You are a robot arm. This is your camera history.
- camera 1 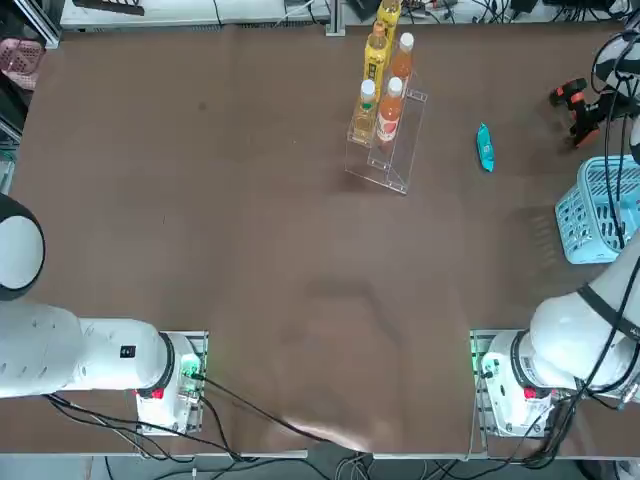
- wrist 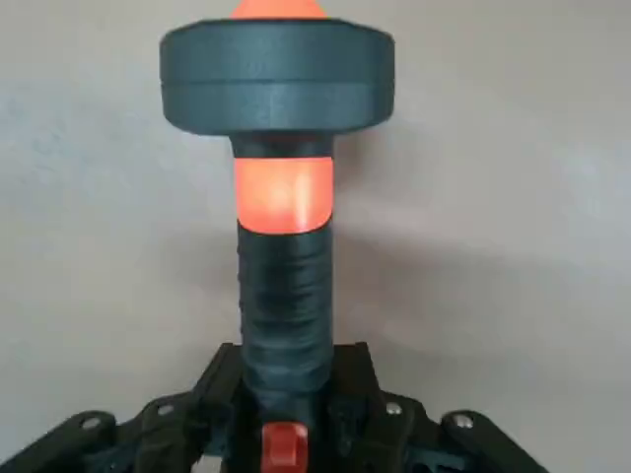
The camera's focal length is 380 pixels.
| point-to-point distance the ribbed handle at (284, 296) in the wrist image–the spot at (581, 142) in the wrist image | 176 mm. |
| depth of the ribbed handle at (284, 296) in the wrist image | 98 mm. |
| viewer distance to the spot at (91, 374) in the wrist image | 202 mm. |
